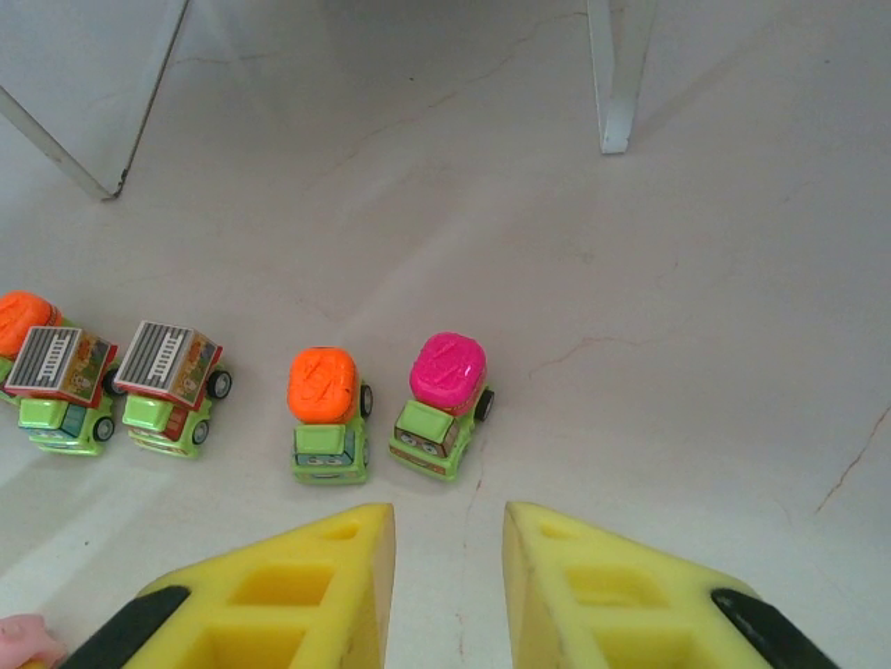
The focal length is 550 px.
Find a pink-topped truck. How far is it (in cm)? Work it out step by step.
Location: (453, 396)
Edges: (418, 469), (471, 339)
Apparent size = sqrt((471 - 418)^2 + (469 - 339)^2) = 140 px
True size ≈ 5.4 cm
Depth = focal length * true size / apparent size = 550 * 5.4 / 140 = 21.2 cm
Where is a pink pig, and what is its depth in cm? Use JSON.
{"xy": [25, 641], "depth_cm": 20.1}
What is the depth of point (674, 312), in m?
0.234
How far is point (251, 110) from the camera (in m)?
0.326
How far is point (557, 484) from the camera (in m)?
0.212
